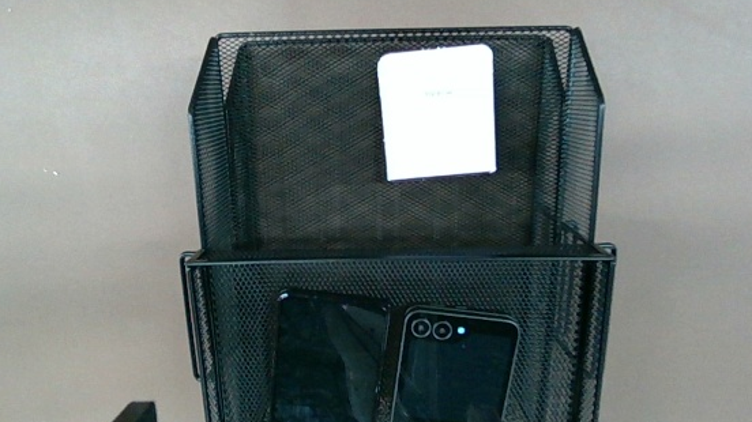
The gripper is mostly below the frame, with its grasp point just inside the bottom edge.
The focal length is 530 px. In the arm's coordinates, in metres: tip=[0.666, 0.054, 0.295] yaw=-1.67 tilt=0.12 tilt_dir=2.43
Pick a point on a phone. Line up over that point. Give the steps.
Phone: pixel (331, 334)
Going straight down, the gripper lands at: (350, 265)
Error right in the picture ≈ -0.013 m
Error up in the picture ≈ -0.045 m
Picture right, in the arm's axes = (cos(yaw), sin(yaw)) = (cos(-1.67), sin(-1.67)) = (-0.099, -0.995)
Picture up, in the arm's axes = (-sin(yaw), cos(yaw)) = (0.995, -0.099)
Move = error right × picture right + error up × picture up = -0.013 × (-0.099, -0.995) + (-0.045) × (0.995, -0.099) = (-0.043, 0.017) m
Target = tip + move = (0.666, 0.054) + (-0.043, 0.017) = (0.623, 0.071) m
Distance to move = √((-0.043)² + 0.017²) = 0.046 m
Lined up already (within 0.02 m)? 0.046 ≥ 0.02, so no
